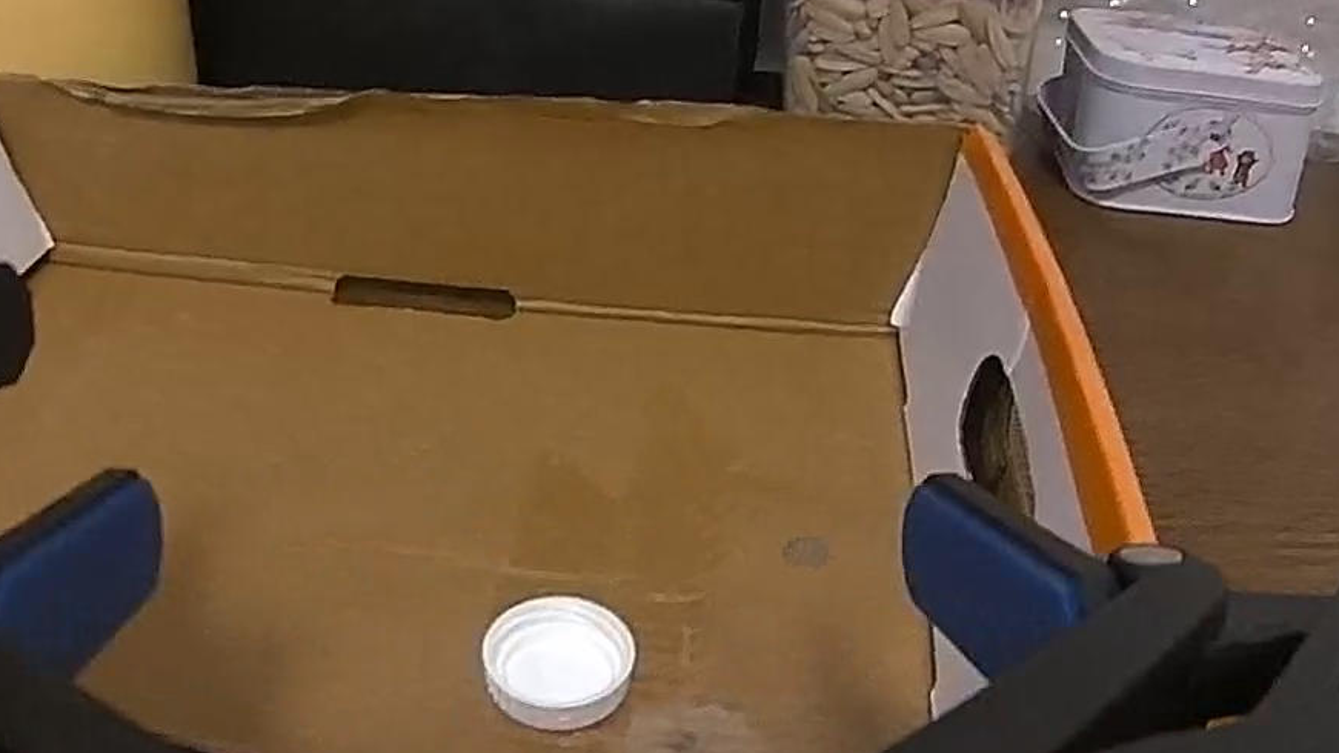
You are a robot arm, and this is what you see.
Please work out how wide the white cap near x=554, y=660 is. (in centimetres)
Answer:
3.1 centimetres
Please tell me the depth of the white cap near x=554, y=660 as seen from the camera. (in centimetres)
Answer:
22.1 centimetres
